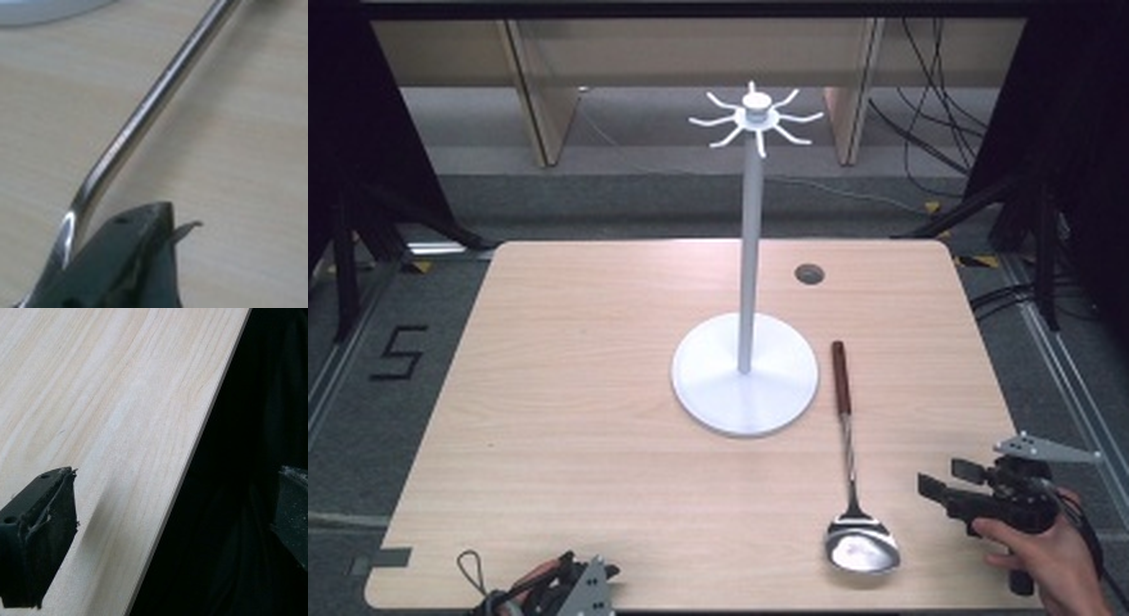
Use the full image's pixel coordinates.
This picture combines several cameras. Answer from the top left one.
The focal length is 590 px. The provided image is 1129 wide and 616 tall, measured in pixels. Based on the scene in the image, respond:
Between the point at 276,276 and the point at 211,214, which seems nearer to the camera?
the point at 276,276

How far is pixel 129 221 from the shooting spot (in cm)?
9.3

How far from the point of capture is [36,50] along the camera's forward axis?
26.6 centimetres

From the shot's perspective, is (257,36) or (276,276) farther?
(257,36)

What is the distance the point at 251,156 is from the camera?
0.178m

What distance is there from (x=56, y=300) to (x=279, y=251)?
0.095 meters

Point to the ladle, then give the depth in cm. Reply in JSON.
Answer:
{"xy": [154, 107], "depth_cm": 19.8}

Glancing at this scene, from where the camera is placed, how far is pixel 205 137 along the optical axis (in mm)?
192

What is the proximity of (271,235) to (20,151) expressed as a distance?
0.359 feet

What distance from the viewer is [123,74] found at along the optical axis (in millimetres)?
230

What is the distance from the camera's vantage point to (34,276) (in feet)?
0.634

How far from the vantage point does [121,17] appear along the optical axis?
252mm

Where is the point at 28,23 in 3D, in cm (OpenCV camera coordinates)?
(-5.1, -5.5, 27.7)

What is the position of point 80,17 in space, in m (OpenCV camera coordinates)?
(-0.028, -0.056, 0.265)

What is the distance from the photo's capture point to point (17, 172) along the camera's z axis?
226 millimetres

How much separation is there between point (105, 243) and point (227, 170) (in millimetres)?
97

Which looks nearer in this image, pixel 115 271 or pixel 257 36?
pixel 115 271

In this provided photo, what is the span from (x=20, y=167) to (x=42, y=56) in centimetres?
5.7
